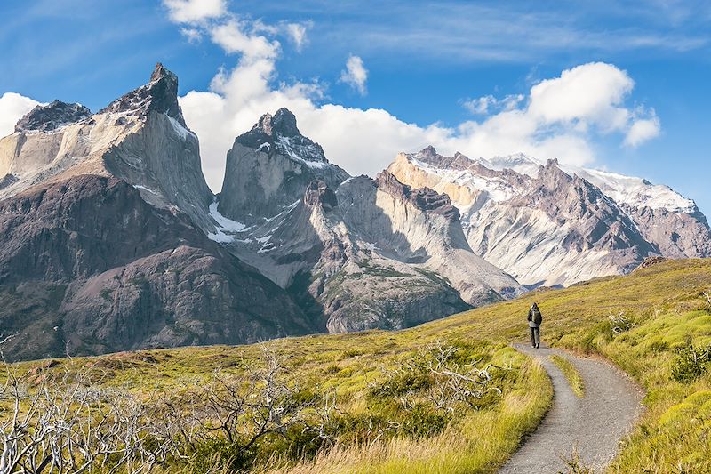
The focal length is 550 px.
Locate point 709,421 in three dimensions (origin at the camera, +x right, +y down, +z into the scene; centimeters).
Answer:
(741, 385, 1159)

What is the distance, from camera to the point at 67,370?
30.5 feet

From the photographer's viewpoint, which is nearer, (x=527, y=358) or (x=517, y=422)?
(x=517, y=422)

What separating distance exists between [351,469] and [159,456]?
464 centimetres

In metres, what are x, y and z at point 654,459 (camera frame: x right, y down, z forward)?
(5.44, 4.04, 10.08)

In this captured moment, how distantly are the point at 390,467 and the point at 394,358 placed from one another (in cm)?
2625

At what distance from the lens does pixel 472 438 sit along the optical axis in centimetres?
1416

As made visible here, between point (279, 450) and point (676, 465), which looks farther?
point (279, 450)

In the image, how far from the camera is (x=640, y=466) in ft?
33.2

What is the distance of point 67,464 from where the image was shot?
11.1 m

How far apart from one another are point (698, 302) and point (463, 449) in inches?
1040

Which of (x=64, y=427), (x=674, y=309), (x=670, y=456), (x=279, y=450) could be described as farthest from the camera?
(x=674, y=309)

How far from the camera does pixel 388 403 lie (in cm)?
2181

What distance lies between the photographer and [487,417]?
16594 mm

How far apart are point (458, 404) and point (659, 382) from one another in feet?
22.0

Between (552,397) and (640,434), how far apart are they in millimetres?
7238

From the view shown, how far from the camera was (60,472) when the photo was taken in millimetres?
7922

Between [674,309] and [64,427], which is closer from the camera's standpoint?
[64,427]

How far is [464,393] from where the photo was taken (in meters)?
20.1

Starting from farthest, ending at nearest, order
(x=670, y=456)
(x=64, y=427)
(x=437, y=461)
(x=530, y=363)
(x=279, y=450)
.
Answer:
(x=530, y=363)
(x=279, y=450)
(x=437, y=461)
(x=670, y=456)
(x=64, y=427)

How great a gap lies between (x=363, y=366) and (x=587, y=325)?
17.5 meters

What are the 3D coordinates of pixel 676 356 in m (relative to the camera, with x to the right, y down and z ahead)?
(11.77, 4.36, 20.28)

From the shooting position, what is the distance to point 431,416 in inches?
686
